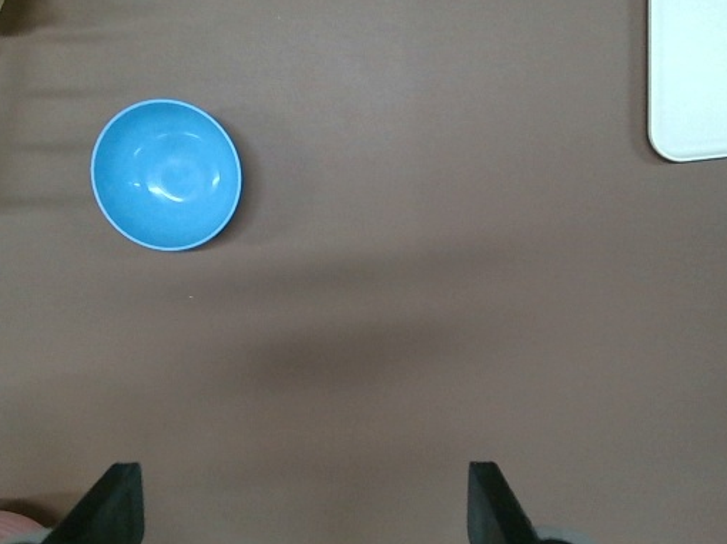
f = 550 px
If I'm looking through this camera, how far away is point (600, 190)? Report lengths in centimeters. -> 56 cm
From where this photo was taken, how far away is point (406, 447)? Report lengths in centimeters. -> 60 cm
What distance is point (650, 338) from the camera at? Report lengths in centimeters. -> 59 cm
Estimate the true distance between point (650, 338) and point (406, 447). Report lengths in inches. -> 11 in
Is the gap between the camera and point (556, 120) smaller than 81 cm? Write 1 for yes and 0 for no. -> 1
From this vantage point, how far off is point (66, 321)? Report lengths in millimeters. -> 557 mm
